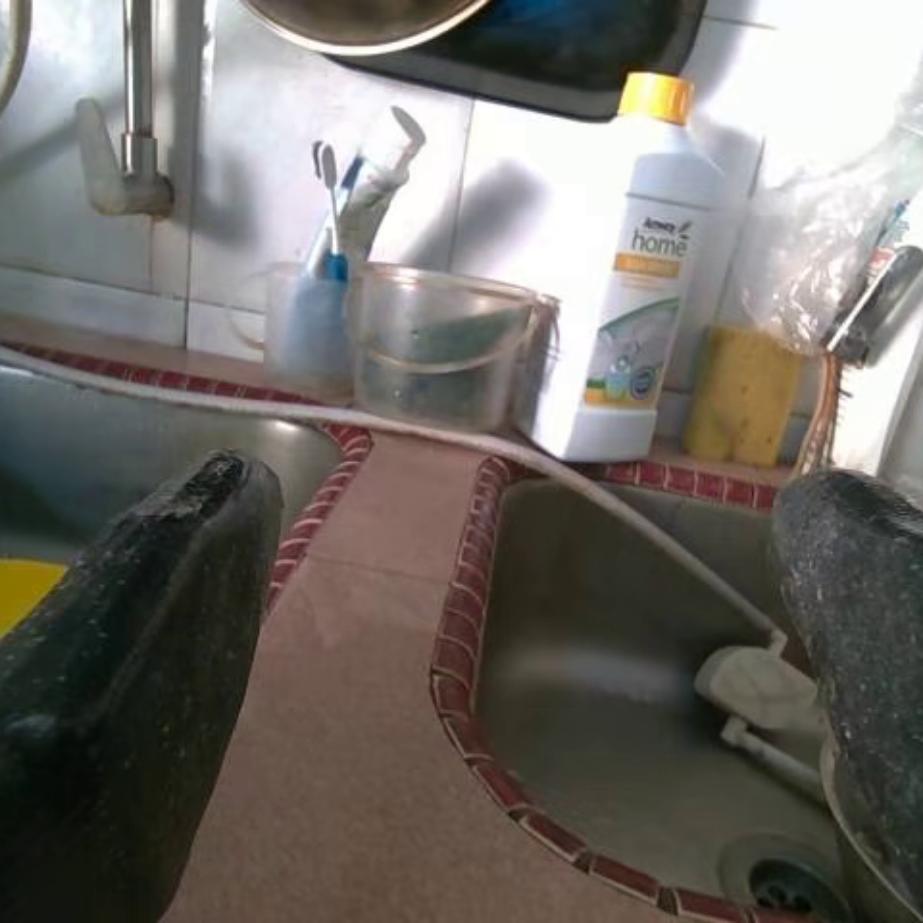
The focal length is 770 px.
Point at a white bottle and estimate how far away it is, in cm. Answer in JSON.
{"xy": [589, 412], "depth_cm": 46.9}
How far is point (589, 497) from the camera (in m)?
0.476
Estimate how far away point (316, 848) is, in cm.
18.8
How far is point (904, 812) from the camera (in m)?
0.074
